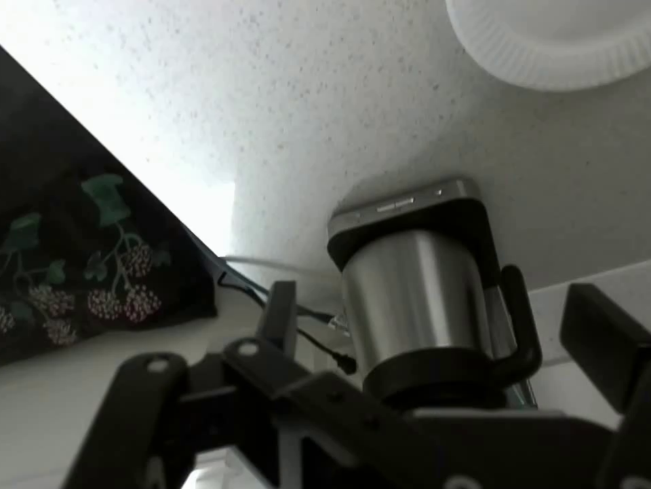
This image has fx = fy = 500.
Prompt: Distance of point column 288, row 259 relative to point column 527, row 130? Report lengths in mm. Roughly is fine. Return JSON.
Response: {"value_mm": 302}

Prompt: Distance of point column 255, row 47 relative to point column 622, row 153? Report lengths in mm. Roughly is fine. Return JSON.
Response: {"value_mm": 374}

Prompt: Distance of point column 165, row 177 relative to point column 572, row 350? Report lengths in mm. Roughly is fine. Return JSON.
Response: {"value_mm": 436}

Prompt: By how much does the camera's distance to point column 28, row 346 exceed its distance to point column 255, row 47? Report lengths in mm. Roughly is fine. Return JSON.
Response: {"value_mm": 616}

